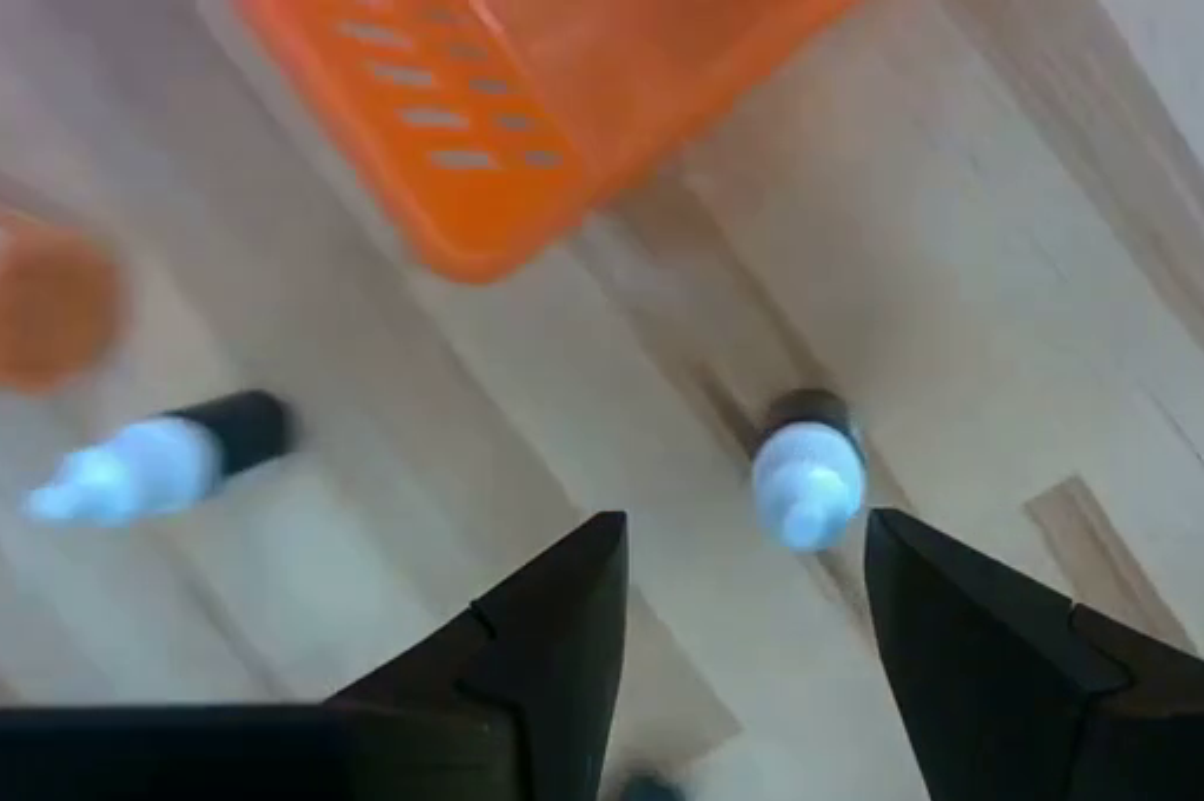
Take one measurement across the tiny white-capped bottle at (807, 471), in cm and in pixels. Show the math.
Physical size ≈ 1.7 cm
Edge pixels: (752, 471), (863, 471)
Size in pixels = 863 − 752 = 111 px
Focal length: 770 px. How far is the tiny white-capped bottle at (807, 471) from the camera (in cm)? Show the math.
Depth = focal length × physical size ÷ size in pixels = 770 × 1.7 ÷ 111 = 11.8 cm
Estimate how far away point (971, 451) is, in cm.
14.6
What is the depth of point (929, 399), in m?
0.14
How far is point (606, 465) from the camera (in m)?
0.16
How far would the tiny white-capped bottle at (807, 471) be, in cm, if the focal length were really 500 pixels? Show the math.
Depth = focal length × physical size ÷ size in pixels = 500 × 1.7 ÷ 111 = 7.7 cm
